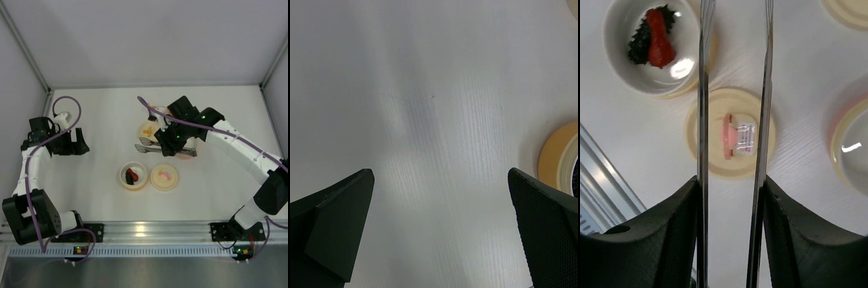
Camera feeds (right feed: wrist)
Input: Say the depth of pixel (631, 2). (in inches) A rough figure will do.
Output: Maybe 10 inches.
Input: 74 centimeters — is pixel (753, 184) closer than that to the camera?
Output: yes
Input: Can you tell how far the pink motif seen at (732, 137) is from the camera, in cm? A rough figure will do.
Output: It's 30 centimeters away.
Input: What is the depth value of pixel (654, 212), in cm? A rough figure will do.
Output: Roughly 9 centimeters from the viewpoint.
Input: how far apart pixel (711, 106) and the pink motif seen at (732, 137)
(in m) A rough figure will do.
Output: approx 0.04 meters
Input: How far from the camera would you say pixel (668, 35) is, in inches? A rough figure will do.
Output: Close to 11 inches.
